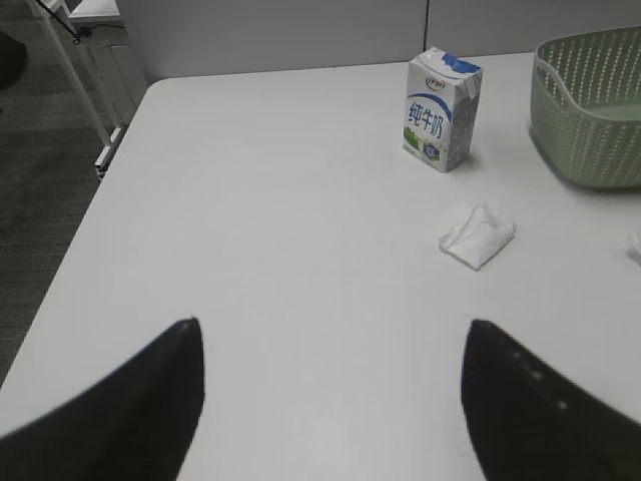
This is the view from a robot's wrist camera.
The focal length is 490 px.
How wide is the speckled milk carton at column 444, row 84 where the fingers would close on it?
67 mm.

